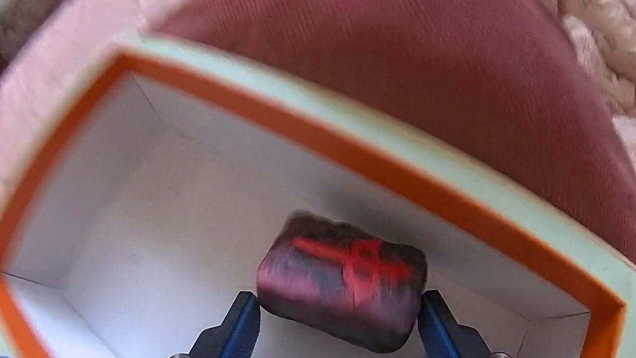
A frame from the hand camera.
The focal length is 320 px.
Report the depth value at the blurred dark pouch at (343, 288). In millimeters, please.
approx. 99 mm
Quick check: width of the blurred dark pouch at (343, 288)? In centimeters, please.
approx. 3.7 cm
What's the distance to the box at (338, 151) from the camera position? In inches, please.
approx. 4.4 in
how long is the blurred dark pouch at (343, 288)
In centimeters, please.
approx. 5.4 cm
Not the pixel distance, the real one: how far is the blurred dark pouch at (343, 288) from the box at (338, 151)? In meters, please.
approx. 0.047 m
